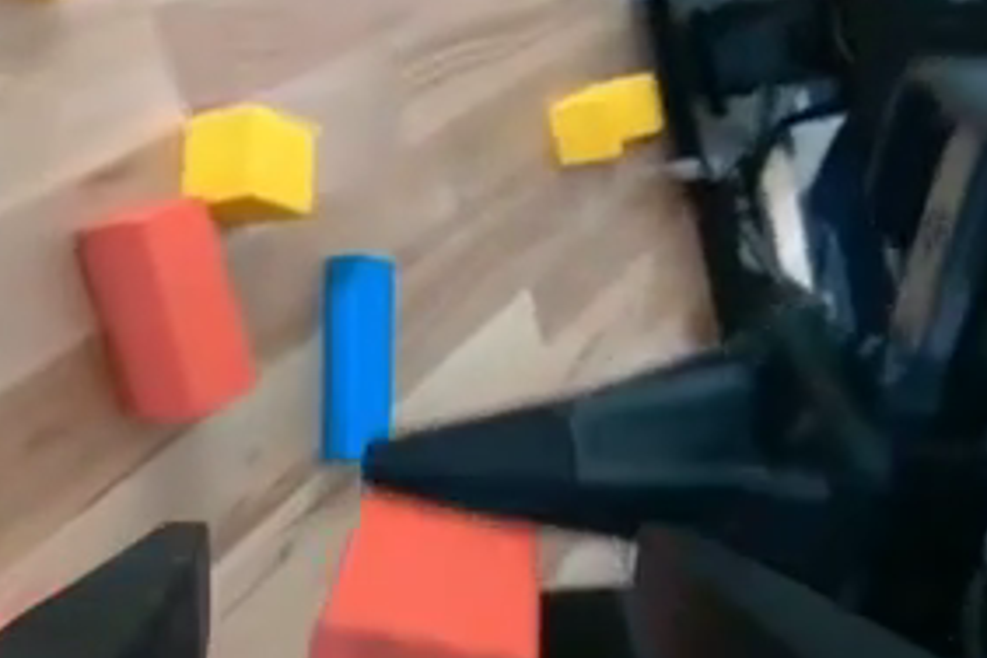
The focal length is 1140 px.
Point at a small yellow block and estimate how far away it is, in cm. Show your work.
Pixel: (250, 148)
Opposite edges: (183, 164), (313, 164)
Apparent span = 313 − 183 = 130 px
True span ≈ 4.2 cm
Depth = focal length × true span / apparent span = 1140 × 4.2 / 130 = 36.8 cm
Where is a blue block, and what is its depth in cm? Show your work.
Pixel: (358, 274)
Opposite edges: (358, 257), (358, 460)
Apparent span = 460 − 257 = 203 px
True span ≈ 7.5 cm
Depth = focal length × true span / apparent span = 1140 × 7.5 / 203 = 42.1 cm
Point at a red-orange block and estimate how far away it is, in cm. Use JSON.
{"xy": [428, 624], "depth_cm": 15.2}
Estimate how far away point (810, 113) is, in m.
0.671
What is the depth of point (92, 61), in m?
0.346
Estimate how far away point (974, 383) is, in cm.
15.9
